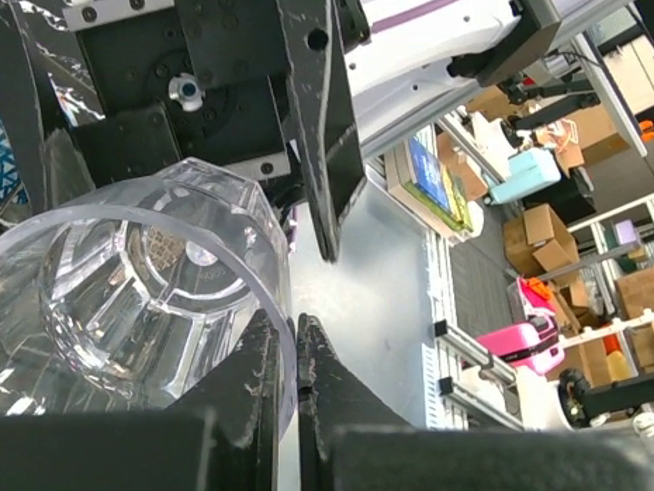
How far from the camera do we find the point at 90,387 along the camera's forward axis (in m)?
0.143

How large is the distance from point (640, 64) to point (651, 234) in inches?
47.90

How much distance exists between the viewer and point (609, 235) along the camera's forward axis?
3961mm

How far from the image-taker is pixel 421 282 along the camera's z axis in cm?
102.7

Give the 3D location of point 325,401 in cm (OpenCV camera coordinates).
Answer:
(0.0, 2.4, 8.4)

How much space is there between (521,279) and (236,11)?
3.493 meters

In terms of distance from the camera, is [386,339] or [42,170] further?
[386,339]

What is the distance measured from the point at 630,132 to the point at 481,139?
456mm

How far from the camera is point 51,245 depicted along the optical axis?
13.8 centimetres

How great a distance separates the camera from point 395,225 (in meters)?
1.042

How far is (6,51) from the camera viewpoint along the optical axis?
0.197 metres

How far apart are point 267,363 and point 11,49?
0.554 ft

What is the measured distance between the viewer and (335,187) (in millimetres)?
222

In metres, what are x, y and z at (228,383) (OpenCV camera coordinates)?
(-0.017, 0.024, 0.093)

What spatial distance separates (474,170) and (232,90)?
4.525 ft

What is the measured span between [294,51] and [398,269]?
0.808 meters

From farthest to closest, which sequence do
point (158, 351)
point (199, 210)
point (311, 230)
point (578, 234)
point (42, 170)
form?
point (578, 234) > point (311, 230) > point (42, 170) > point (158, 351) > point (199, 210)

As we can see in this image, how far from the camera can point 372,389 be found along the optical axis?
92 mm

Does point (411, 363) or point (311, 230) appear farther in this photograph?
point (411, 363)

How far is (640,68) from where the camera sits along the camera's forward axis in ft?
13.075

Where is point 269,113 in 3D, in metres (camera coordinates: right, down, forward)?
(-0.026, -0.059, 0.245)

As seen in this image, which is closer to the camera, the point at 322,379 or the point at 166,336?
the point at 322,379

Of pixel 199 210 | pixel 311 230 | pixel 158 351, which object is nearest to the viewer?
pixel 199 210
